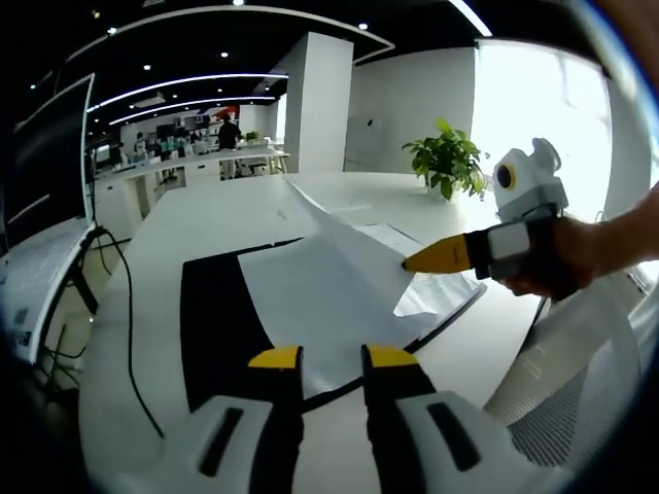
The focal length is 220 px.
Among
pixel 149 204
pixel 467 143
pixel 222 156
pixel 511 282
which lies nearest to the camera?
pixel 511 282

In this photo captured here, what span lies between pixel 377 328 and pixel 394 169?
3198mm

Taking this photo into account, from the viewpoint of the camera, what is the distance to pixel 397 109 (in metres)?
2.715

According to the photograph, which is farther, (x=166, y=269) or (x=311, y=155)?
(x=311, y=155)

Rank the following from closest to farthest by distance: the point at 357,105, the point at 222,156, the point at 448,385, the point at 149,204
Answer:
the point at 448,385
the point at 222,156
the point at 149,204
the point at 357,105

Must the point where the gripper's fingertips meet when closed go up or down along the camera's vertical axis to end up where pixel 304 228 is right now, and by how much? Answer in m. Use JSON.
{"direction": "up", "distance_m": 0.101}

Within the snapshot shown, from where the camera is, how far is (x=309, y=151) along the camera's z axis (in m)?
2.765

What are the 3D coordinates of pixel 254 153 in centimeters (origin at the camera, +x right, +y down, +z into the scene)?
(-94.8, -114.3, 236.5)

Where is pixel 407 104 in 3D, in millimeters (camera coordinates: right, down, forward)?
(1106, -2109, 2564)

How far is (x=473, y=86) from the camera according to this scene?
5.494 ft

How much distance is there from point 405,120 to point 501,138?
147.3cm

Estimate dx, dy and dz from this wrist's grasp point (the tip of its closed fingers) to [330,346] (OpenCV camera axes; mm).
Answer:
(-6, 55, 114)

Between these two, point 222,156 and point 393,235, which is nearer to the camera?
point 393,235

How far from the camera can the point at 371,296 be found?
11.92 inches

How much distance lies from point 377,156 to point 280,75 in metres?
3.330

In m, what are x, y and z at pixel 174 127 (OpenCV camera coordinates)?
(-3.882, -2.956, 3.661)

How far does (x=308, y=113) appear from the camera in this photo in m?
2.483

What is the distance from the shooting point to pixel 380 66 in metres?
2.735

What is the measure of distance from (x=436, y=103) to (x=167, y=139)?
5.714m

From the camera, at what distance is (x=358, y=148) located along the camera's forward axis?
3432mm

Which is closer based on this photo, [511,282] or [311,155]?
[511,282]

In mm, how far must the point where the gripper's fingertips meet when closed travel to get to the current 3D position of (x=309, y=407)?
109

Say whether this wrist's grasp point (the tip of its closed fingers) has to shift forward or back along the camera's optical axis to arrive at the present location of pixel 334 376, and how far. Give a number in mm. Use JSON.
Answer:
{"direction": "forward", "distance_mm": 80}

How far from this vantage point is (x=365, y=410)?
164 mm

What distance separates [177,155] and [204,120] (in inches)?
47.95

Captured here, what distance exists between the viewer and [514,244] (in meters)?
0.109

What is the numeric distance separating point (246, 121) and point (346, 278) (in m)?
7.016
